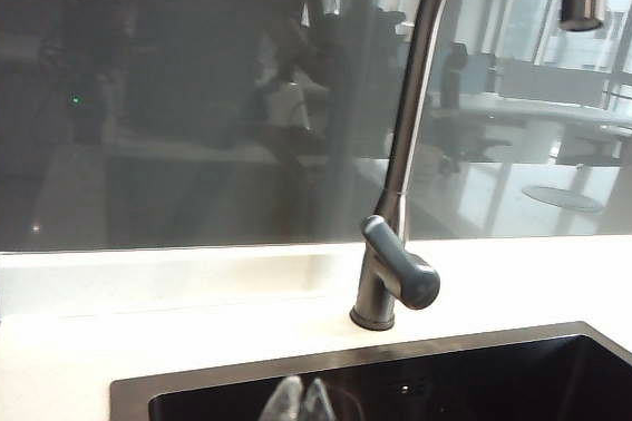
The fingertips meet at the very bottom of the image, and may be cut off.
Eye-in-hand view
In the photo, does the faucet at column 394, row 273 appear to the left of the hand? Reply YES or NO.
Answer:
NO
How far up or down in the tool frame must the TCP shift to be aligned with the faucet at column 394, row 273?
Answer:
down 188 millimeters
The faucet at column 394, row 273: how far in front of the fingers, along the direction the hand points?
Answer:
approximately 287 millimeters
